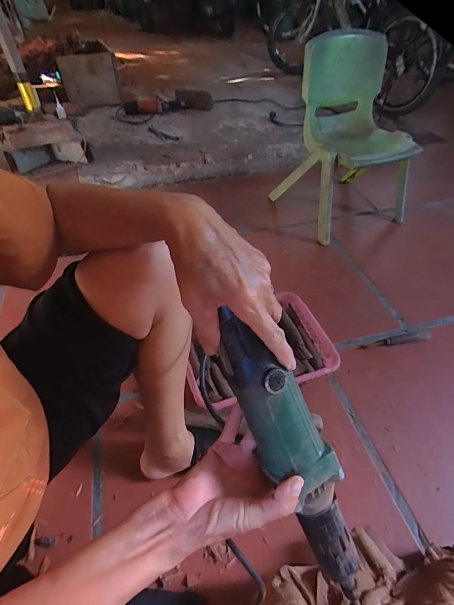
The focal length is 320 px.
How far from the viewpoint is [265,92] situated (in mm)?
2013

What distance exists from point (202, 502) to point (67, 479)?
421 millimetres

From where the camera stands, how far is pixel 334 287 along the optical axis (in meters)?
0.984

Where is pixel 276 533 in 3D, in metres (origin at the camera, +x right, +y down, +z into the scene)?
(0.083, 0.387, 0.535)

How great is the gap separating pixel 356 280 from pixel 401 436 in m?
0.475

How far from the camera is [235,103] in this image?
2075 mm

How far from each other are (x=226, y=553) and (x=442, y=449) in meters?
0.459

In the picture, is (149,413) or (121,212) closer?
(121,212)

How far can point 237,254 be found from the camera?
25.6cm

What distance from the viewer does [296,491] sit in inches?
10.96

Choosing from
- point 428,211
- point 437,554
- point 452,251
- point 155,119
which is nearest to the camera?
point 437,554

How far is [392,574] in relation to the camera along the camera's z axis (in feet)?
1.468

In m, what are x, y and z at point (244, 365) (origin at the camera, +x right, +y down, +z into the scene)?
(0.015, 0.056, 0.282)

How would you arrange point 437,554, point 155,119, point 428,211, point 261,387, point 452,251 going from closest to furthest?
point 261,387
point 437,554
point 452,251
point 428,211
point 155,119

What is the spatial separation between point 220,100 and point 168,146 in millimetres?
941

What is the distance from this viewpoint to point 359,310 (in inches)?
36.45

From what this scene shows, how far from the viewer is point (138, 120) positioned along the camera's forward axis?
5.778 feet

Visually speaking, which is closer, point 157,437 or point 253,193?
point 157,437

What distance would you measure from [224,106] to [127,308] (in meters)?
2.179

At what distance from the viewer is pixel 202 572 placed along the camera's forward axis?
0.501 metres

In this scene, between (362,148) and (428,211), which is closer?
(362,148)

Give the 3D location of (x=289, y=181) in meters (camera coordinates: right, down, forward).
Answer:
(0.219, -0.425, 1.124)

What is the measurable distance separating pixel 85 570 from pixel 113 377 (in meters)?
0.187
